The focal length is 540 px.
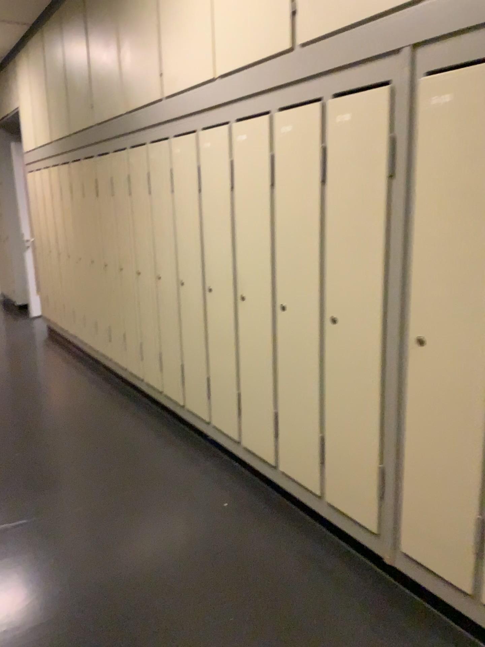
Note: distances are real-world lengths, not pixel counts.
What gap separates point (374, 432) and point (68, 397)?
2.74 meters

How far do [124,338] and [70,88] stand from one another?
2051 millimetres

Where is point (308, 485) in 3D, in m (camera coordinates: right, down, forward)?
(0.29, 0.74, 2.34)

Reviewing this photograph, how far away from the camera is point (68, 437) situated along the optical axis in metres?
3.32

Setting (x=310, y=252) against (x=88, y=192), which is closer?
(x=310, y=252)

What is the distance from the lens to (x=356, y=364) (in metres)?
1.99

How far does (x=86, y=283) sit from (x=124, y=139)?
156cm

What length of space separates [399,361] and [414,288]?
0.86 ft

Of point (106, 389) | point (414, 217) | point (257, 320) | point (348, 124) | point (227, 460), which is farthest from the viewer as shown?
point (106, 389)

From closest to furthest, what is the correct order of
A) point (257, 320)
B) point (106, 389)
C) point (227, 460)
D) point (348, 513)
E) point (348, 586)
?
point (348, 586) → point (348, 513) → point (257, 320) → point (227, 460) → point (106, 389)

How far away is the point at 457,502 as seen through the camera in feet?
5.51

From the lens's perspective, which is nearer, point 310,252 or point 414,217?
point 414,217

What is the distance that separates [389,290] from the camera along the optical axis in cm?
181

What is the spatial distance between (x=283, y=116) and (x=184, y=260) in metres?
1.14

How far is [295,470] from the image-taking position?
2.41 m

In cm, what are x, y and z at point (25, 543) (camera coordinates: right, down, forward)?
(-92, 96, 228)

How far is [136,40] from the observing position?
10.6ft

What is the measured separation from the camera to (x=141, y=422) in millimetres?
3523

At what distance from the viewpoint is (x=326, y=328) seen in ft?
6.90

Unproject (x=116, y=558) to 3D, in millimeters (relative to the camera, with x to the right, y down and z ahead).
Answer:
(-508, 982, 2178)

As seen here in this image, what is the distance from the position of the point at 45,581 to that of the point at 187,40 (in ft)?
8.33

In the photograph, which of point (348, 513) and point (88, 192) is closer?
point (348, 513)

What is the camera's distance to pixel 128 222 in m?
3.69
